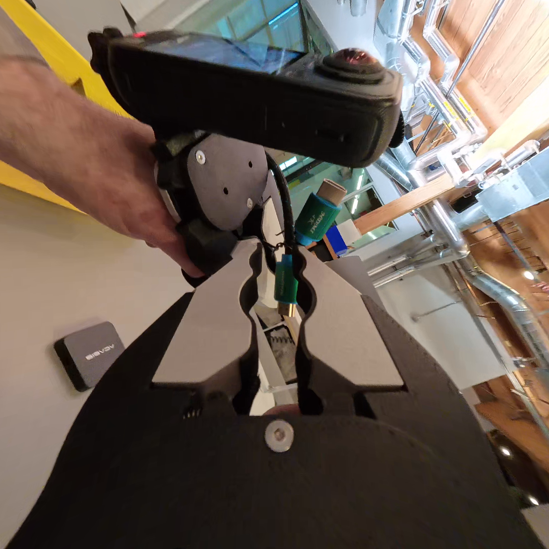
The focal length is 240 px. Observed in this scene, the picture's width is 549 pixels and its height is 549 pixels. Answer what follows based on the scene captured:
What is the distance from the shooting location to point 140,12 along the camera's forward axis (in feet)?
12.084

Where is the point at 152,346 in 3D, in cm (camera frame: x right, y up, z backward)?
(-3.7, -2.2, -7.4)

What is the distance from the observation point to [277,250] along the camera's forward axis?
17.8 cm

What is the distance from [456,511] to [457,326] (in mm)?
5335

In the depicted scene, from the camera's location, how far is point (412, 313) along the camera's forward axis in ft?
14.425

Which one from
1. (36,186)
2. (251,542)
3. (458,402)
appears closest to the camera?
(251,542)

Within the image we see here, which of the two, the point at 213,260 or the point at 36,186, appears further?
the point at 36,186

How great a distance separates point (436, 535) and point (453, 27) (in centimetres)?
432.9

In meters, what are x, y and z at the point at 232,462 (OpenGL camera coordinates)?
(-0.008, -0.036, -0.047)

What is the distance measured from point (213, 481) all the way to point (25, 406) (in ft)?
0.880

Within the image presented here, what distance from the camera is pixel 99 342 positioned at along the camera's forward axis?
278 millimetres

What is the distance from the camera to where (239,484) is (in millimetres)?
44

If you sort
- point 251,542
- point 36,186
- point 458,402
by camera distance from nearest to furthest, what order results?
point 251,542
point 458,402
point 36,186

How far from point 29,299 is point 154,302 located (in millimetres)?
169

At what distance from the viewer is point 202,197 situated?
117mm

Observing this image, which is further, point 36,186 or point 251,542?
point 36,186

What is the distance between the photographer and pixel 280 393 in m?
0.721

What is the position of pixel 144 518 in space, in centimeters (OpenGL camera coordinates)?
(-2.1, -4.0, -4.0)

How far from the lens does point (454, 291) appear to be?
4.254 m

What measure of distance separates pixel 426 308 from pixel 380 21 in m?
4.193

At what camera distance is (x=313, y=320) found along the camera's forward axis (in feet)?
0.272

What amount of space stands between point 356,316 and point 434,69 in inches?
162.58

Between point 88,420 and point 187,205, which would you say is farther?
point 187,205
